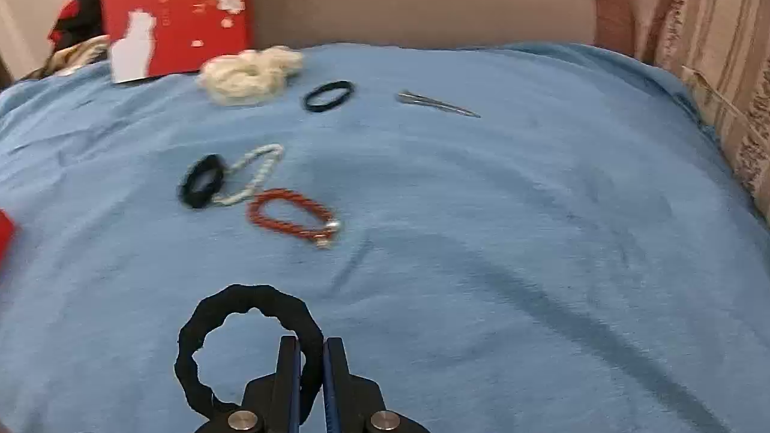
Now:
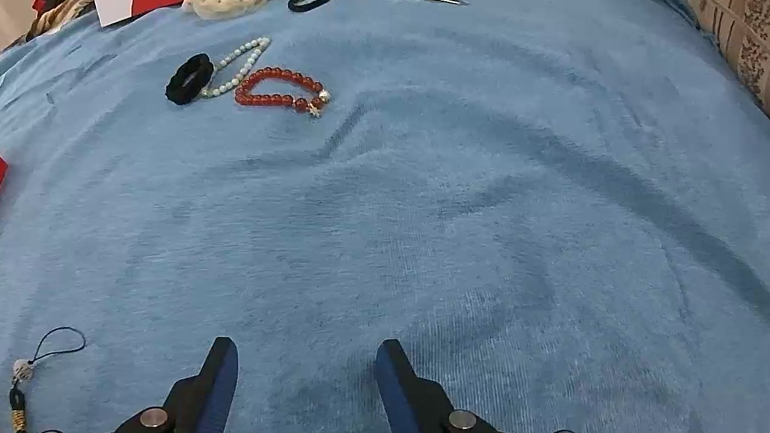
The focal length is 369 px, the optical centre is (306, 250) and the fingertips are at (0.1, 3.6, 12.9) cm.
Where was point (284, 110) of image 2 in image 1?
[293, 238]
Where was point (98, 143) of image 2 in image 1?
[109, 233]
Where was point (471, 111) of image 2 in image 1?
[468, 258]
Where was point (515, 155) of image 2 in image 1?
[504, 305]
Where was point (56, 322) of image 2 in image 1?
[71, 418]
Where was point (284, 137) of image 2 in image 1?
[292, 269]
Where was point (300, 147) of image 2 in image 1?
[307, 282]
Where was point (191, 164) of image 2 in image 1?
[201, 281]
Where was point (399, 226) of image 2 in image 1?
[392, 378]
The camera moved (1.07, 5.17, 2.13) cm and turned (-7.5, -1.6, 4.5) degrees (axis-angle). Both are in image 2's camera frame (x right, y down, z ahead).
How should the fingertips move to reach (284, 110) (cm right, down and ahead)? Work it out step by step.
Same point in image 1: (293, 238)
Lens distortion: too large to triangulate
Estimated depth ≈ 23.3 cm
Right of the camera ≈ -1.5 cm
Down from the camera ≈ -9.3 cm
From the fingertips = (right, down, depth) − fingertips = (-1.5, -9.3, 23.3) − (0.1, 3.6, 12.9) = (-1.6, -12.9, 10.4) cm
Is that point where the fingertips would close? no
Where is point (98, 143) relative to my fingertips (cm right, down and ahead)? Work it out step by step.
Same point in image 1: (109, 233)
Lens distortion: too large to triangulate
Estimated depth ≈ 27.3 cm
Right of the camera ≈ -17.9 cm
Down from the camera ≈ -9.2 cm
From the fingertips = (right, down, depth) − fingertips = (-17.9, -9.2, 27.3) − (0.1, 3.6, 12.9) = (-18.0, -12.8, 14.4) cm
Is that point where the fingertips would close? no
